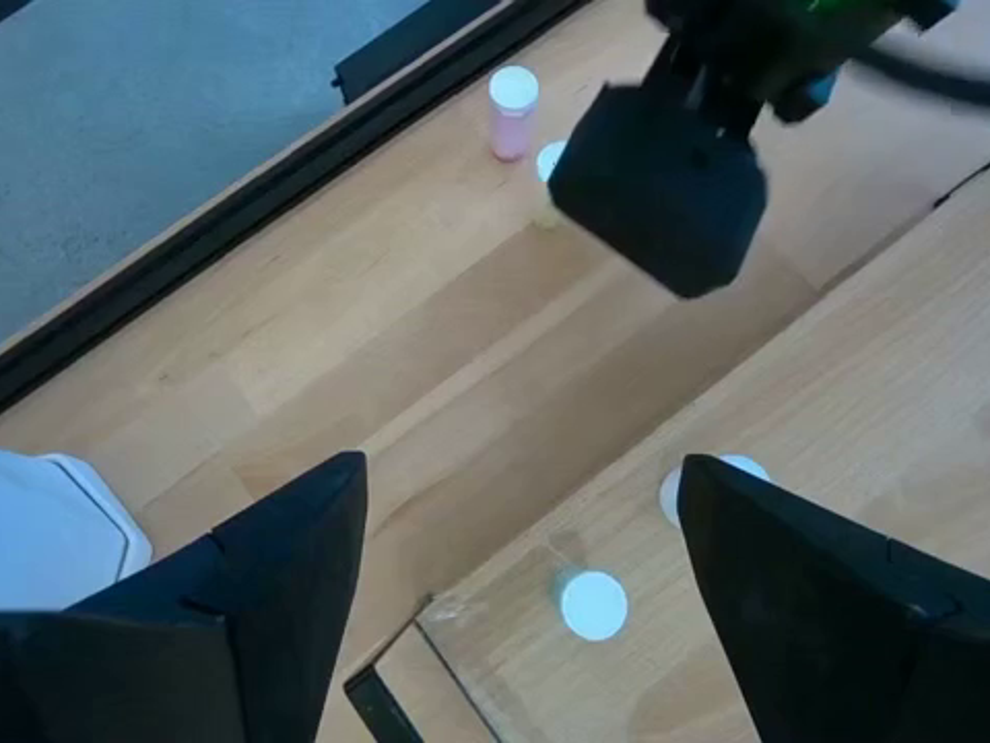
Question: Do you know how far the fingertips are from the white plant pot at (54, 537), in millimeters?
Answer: around 270 mm

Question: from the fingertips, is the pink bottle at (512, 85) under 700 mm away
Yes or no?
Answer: yes

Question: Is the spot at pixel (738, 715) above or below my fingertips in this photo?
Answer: below

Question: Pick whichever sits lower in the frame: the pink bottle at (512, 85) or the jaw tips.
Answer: the jaw tips

